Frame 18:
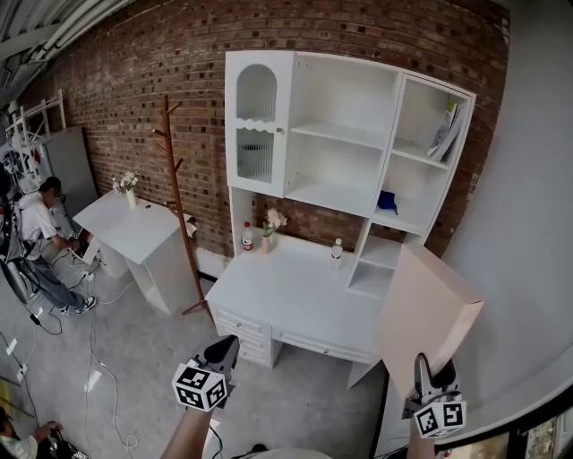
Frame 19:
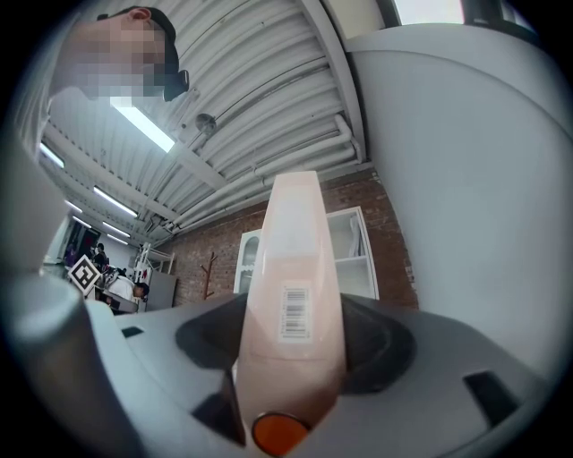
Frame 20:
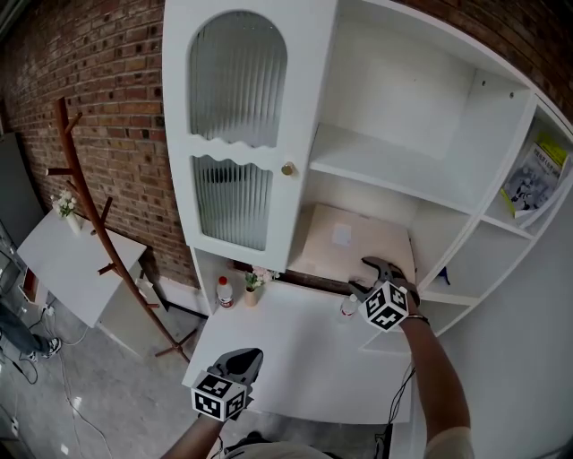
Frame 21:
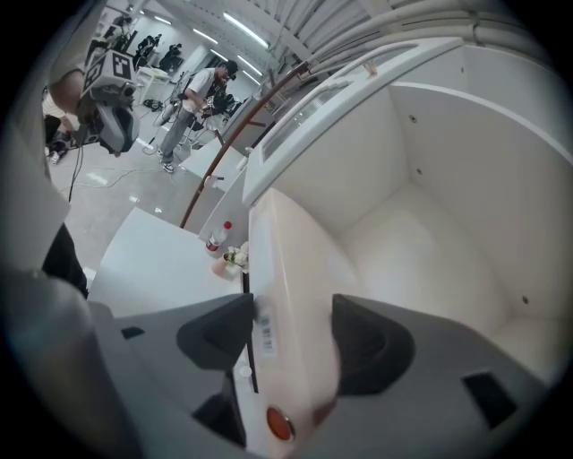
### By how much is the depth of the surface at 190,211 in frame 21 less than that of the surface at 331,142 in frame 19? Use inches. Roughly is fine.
7 inches.

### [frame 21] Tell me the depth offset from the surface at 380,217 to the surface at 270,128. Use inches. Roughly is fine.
67 inches.

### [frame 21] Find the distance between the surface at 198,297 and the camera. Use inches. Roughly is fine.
19 inches.

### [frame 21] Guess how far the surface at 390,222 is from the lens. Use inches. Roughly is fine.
10 inches.

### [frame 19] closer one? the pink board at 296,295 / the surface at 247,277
The pink board at 296,295.

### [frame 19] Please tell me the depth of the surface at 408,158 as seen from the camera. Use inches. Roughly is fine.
21 inches.

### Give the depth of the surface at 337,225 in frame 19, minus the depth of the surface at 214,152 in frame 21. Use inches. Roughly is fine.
-15 inches.

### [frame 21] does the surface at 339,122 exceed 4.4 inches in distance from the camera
Yes.

